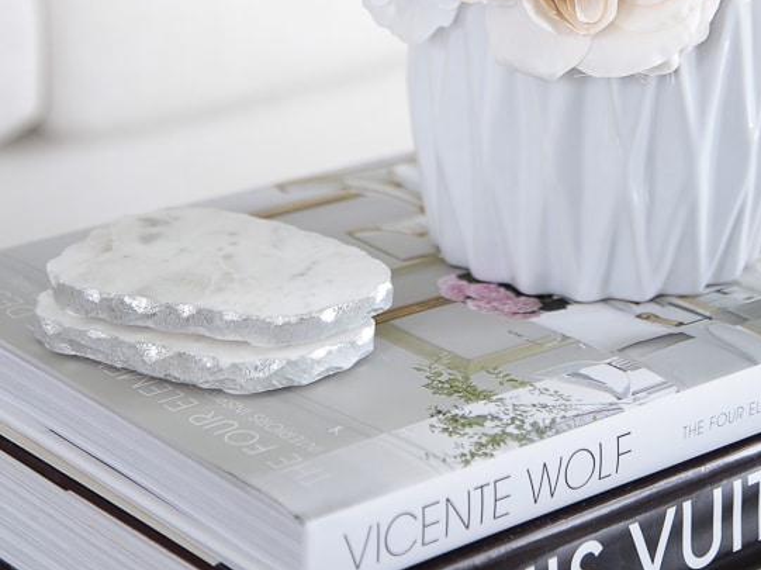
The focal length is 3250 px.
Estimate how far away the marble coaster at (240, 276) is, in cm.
99.9
